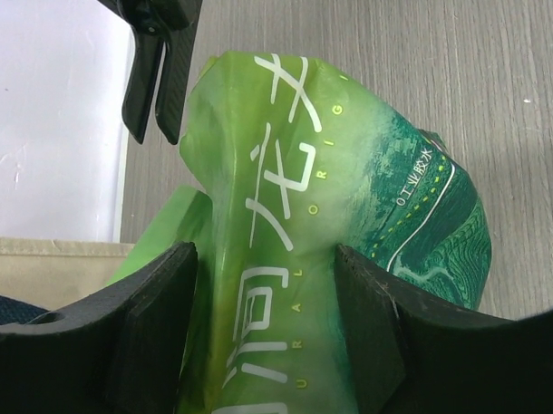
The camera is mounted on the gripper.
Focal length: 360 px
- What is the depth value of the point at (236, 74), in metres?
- Roughly 0.112 m.
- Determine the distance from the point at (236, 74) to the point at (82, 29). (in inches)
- Roughly 17.4 in.
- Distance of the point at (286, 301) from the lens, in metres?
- Roughly 0.135 m.
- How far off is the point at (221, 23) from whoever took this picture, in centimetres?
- Roughly 39.5 cm.
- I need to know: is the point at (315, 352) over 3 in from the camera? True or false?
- True.
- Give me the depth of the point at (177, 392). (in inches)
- Roughly 4.6 in.
